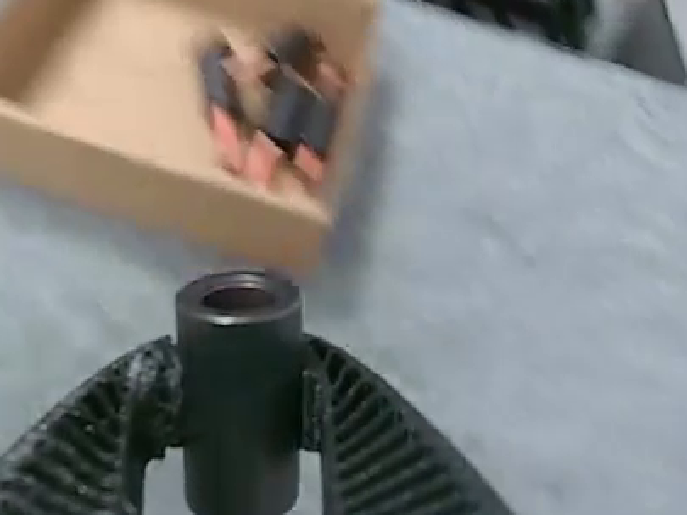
The camera is separated from the black sleeve near (241, 398) by 10.6 cm.
The distance between the camera and the point at (564, 468) comes out to 28.7 cm.
The Euclidean distance from the black sleeve near (241, 398) to the point at (564, 468) measures 21.2 cm.
The depth at the point at (603, 238) is 36.6 cm.
A straight line from the point at (638, 327) to the point at (487, 300) would be 6.6 cm long.
